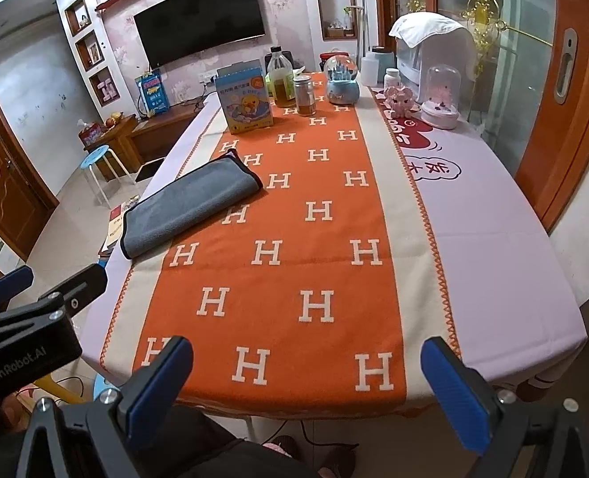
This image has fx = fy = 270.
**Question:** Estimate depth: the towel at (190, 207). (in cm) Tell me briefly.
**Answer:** 50.4 cm, roughly.

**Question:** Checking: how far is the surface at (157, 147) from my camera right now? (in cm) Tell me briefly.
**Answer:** 228.8 cm from the camera.

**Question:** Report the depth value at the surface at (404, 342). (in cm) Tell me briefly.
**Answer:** About 29.4 cm from the camera.

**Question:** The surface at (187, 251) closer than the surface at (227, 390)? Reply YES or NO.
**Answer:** NO

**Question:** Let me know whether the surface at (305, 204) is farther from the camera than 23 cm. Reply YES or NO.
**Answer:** YES

